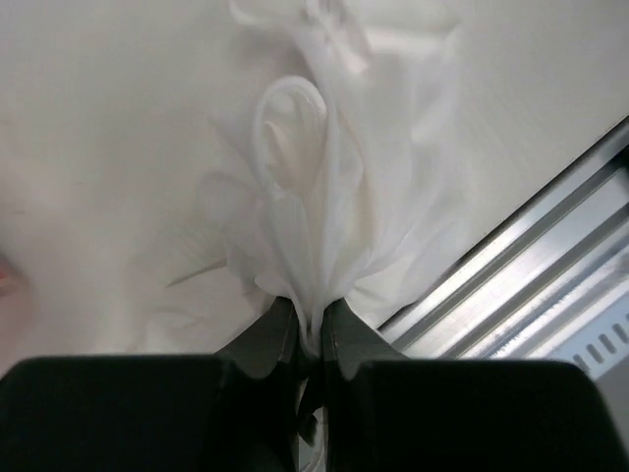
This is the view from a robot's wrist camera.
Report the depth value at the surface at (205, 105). 21.5 cm
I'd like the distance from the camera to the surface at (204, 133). 21.8 cm
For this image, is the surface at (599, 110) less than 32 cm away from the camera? yep
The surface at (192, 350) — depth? 24.4 cm
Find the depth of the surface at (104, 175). 22.0 cm
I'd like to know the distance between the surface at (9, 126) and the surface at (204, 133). 10.8 cm
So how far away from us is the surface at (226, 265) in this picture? 23.2 cm
